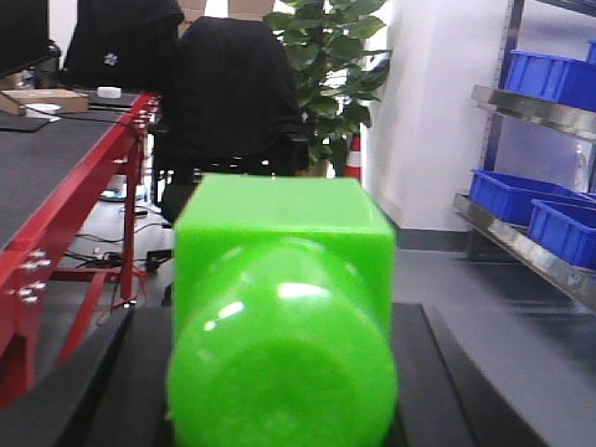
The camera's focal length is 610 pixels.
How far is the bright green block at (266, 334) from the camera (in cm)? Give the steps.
Physical size ≈ 2.9 cm
Edge pixels: (173, 334), (389, 334)
Size in pixels = 389 − 173 = 216 px
Distance = focal length × physical size / size in pixels = 610 × 2.9 / 216 = 8.2 cm
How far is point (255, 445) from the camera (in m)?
0.081
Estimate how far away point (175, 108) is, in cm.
266.8
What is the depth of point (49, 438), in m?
0.075
